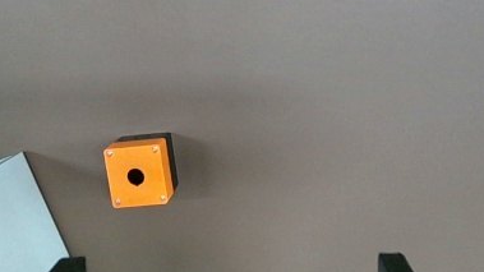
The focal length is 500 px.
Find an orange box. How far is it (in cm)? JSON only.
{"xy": [139, 161], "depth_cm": 61.7}
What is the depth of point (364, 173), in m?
0.67
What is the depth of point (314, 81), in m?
0.65
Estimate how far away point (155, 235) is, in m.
0.70
